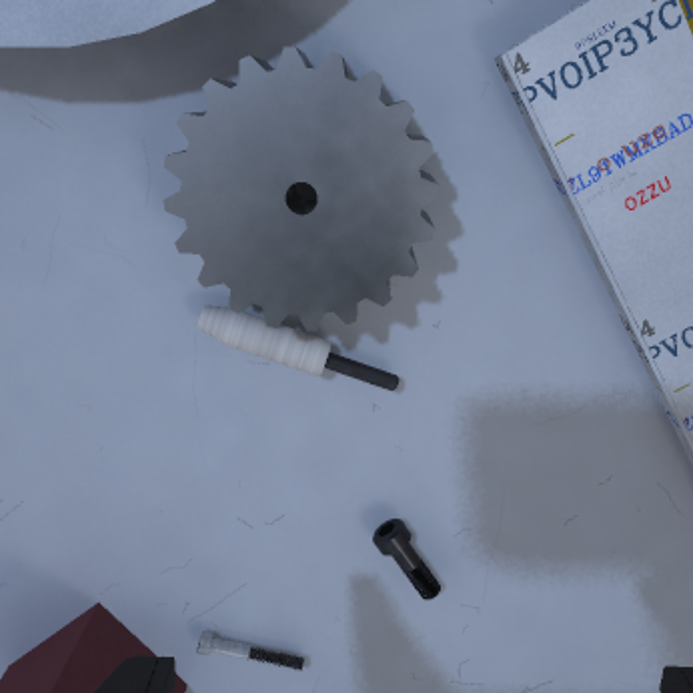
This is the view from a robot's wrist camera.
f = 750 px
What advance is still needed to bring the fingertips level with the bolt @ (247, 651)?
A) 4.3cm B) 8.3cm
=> B)
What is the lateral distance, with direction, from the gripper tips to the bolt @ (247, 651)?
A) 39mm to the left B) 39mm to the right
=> A)
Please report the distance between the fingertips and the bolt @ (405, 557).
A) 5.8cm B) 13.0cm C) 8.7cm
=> C)
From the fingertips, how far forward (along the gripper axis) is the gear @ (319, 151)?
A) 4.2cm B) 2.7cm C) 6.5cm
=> C)
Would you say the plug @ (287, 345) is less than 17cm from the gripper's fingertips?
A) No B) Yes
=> B)
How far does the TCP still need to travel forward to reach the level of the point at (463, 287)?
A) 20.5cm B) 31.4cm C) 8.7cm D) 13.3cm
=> C)
